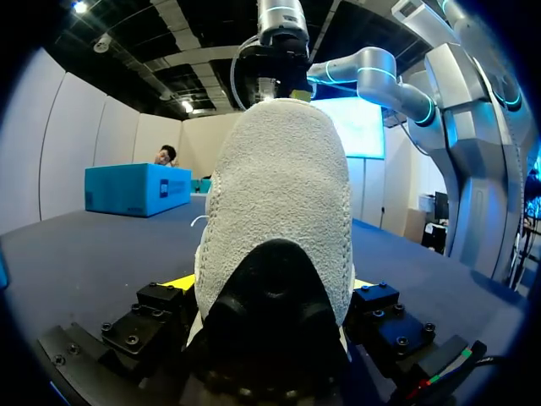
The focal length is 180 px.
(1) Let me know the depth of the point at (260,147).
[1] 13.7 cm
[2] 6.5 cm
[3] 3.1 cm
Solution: 2
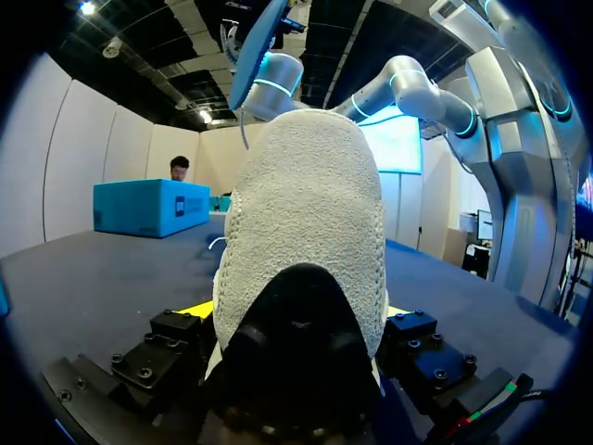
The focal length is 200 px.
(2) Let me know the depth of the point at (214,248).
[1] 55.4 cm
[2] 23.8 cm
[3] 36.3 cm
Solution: 3
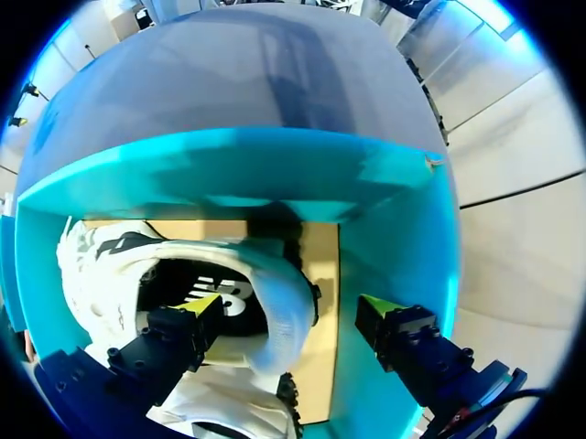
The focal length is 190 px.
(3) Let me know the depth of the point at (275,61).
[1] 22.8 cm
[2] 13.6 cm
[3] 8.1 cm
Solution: 1
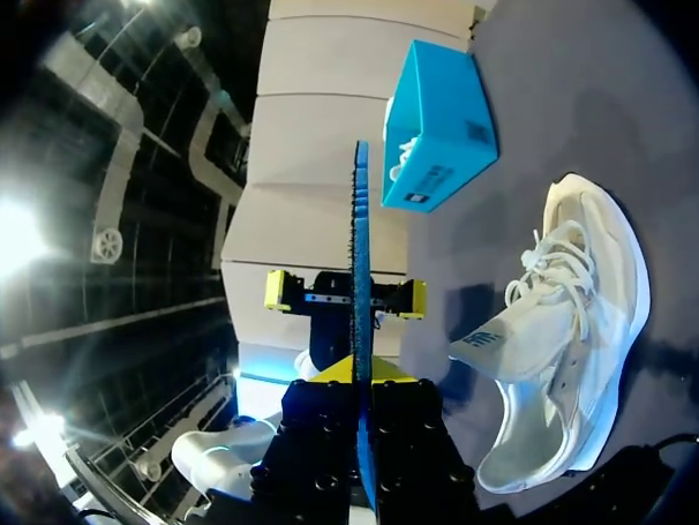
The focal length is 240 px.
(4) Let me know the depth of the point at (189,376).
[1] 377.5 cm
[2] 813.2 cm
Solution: 1
